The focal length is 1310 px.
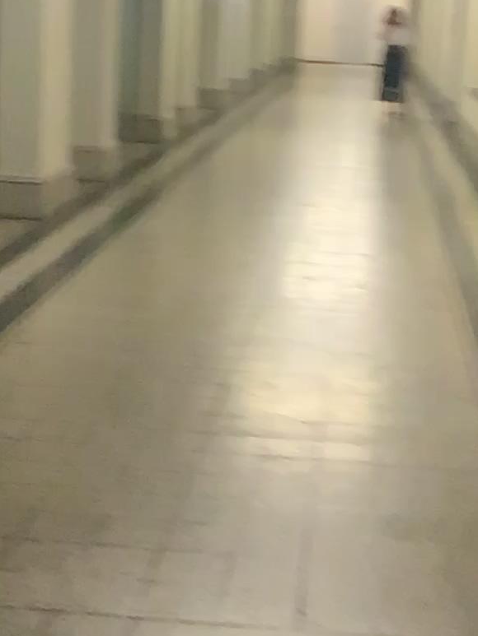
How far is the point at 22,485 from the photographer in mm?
4014

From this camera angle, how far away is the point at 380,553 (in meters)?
3.62

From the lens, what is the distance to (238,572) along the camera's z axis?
11.4ft

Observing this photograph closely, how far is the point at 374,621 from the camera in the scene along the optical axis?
324 centimetres

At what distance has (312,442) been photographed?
4.47m
